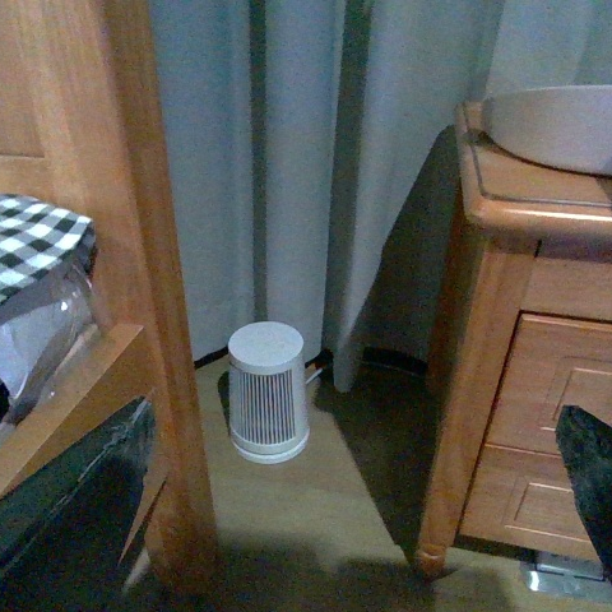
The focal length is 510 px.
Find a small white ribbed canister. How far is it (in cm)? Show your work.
Location: (269, 389)
Opposite edges: (265, 321), (270, 463)
Apparent size = sqrt((270 - 265)**2 + (463 - 321)**2) = 142 px
True size ~ 22.2 cm
Depth = focal length * true size / apparent size = 510 * 22.2 / 142 = 79.7 cm
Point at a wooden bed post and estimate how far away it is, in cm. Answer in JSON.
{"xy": [151, 293], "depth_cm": 38.6}
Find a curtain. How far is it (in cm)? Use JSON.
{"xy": [286, 167], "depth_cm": 73.2}
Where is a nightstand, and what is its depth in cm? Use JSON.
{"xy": [539, 358], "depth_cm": 42.1}
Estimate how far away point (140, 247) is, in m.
0.365
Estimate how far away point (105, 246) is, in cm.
36.6
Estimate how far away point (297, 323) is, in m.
0.866
